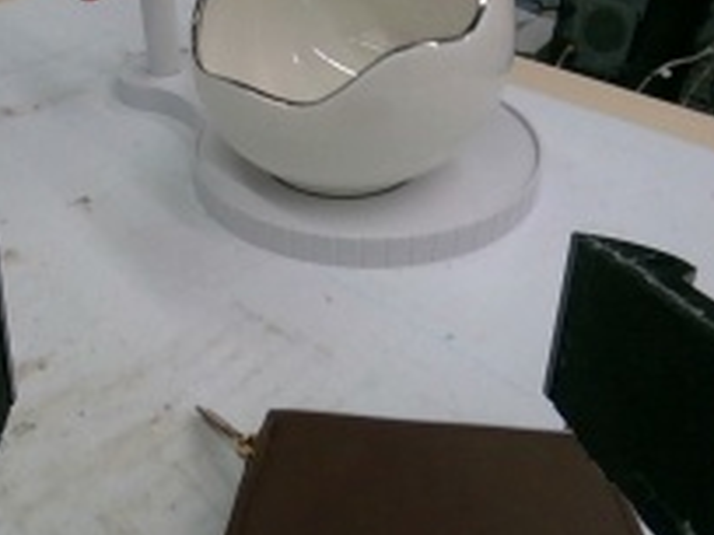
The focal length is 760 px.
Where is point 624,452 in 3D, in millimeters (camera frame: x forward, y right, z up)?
(99, 32, -23)

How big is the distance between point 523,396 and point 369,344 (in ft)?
0.19

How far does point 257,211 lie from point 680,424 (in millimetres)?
259

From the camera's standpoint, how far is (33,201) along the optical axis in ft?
1.17

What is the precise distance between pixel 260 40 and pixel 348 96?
0.351ft

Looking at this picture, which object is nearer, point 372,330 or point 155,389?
point 155,389

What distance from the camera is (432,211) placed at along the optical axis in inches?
13.22

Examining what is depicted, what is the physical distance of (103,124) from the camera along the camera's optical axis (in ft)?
1.38

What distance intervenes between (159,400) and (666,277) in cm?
19.9

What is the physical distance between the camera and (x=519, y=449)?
0.22m

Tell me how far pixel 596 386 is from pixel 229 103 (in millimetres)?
232

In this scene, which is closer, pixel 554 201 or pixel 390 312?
pixel 390 312

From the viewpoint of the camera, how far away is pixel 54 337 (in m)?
0.28

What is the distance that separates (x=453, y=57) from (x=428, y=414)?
5.01 inches

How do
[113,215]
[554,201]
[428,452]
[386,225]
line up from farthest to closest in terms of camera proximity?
[554,201]
[113,215]
[386,225]
[428,452]

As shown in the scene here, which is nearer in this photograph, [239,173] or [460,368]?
[460,368]

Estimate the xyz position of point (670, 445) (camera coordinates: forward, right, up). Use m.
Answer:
(0.091, 0.034, -0.020)

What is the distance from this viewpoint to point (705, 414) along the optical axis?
0.282ft

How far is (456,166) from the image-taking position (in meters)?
0.36

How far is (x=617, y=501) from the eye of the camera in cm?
20.5

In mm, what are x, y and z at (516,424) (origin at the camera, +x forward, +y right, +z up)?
(262, 52, -53)

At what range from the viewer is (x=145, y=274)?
1.033ft

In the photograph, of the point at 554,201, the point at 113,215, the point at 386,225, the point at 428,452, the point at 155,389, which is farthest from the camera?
the point at 554,201
